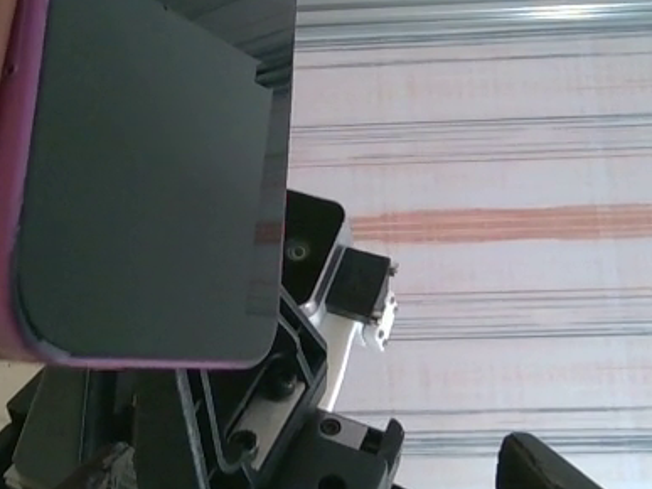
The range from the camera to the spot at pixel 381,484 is 166 mm.
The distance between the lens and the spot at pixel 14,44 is 78 mm.
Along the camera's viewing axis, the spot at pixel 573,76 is 743 mm out.
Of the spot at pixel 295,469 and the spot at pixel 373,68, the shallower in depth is the spot at pixel 295,469.
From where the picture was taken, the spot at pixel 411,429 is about 669 mm away.
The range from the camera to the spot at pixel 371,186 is 725 mm.
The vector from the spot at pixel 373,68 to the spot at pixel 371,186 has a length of 141 mm.
